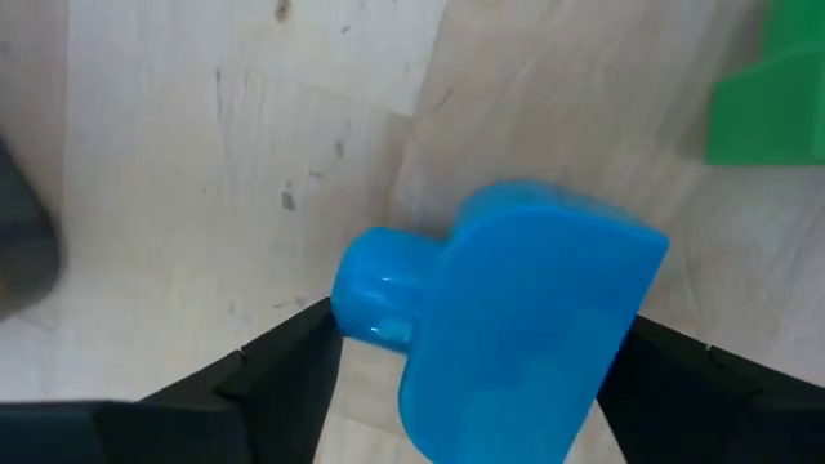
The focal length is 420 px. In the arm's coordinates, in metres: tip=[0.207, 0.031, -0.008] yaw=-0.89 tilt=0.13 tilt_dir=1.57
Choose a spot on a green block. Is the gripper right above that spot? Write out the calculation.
Green block: pixel (767, 108)
Spot straight below the gripper: (454, 308)
Gap right in the picture ≈ 0.057 m
Gap up in the picture ≈ 0.049 m
Picture right, in the arm's axes = (cos(yaw), sin(yaw)) = (cos(-0.89), sin(-0.89)) = (0.629, -0.777)
Picture up, in the arm's axes = (-sin(yaw), cos(yaw)) = (0.777, 0.629)
Move = gap right * picture right + gap up * picture up = 0.057 * (0.629, -0.777) + 0.049 * (0.777, 0.629) = (0.074, -0.013) m
New position = tip + move = (0.207, 0.031) + (0.074, -0.013) = (0.281, 0.018) m
Distance to move = sqrt(0.074^2 + (-0.013)^2) = 0.075 m
Lined up (within 0.02 m)? 0.075 >= 0.02, so no
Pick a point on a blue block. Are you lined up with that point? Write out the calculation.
Blue block: pixel (516, 328)
Spot straight below the gripper: (454, 308)
Gap right in the picture ≈ 0.012 m
Gap up in the picture ≈ 0.011 m (measured parallel to the ground, though from here the point appears below the landing spot)
Picture right, in the arm's axes = (cos(yaw), sin(yaw)) = (cos(-0.89), sin(-0.89)) = (0.629, -0.777)
Picture up, in the arm's axes = (-sin(yaw), cos(yaw)) = (0.777, 0.629)
Move = gap right * picture right + gap up * picture up = 0.012 * (0.629, -0.777) + 0.011 * (0.777, 0.629) = (0.016, -0.002) m
New position = tip + move = (0.207, 0.031) + (0.016, -0.002) = (0.223, 0.029) m
Distance to move = sqrt(0.016^2 + (-0.002)^2) = 0.016 m
Lined up (within 0.02 m)? 0.016 < 0.02, so yes
